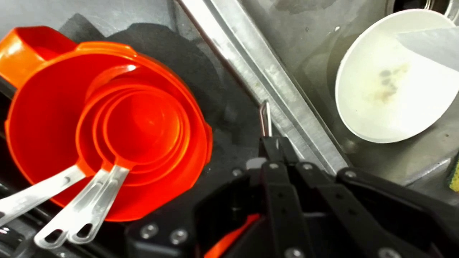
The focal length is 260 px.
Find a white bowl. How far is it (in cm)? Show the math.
Pixel: (396, 90)
Endpoints: (391, 14), (401, 139)
Size in pixels = √((401 - 391)² + (139 - 14)²) = 125 px
Actual size ≈ 17.3 cm
Distance = focal length · actual size / size in pixels = 260 · 17.3 / 125 = 36.0 cm
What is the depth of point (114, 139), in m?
0.21
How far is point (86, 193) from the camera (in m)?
0.21
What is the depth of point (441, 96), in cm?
36.5
